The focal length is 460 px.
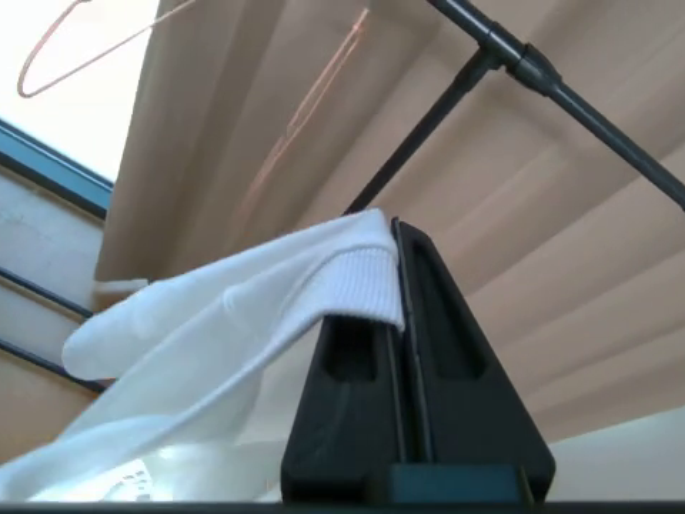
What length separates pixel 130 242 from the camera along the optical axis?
1.166 m

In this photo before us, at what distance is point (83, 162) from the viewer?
4.483ft

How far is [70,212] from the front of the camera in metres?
1.342

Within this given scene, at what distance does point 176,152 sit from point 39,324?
0.629 m

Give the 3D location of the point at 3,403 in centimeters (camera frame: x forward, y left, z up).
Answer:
(105.1, 77.3, -33.4)

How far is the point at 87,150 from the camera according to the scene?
1329 mm

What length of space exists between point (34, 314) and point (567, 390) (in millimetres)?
1383

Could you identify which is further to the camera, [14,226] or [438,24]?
[14,226]

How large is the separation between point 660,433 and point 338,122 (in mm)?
1109

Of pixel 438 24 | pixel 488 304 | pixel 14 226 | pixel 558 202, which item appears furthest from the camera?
pixel 14 226

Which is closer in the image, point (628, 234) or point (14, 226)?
point (628, 234)

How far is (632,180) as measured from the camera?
2.296 ft

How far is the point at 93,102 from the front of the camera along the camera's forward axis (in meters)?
1.193

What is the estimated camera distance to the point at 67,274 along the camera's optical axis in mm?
1251

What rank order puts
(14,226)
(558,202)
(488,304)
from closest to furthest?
(558,202) → (488,304) → (14,226)

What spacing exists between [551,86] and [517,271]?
20.55 inches

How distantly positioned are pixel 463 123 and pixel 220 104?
1.379 ft

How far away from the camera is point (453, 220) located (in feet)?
2.823

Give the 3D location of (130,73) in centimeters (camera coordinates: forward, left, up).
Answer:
(110.0, 50.5, 43.9)

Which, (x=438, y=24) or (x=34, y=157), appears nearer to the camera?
(x=438, y=24)

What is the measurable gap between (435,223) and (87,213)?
1.054m

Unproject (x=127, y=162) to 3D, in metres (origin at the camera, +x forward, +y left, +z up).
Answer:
(0.951, 0.442, 0.196)

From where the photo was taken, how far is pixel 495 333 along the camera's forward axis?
1.067 metres
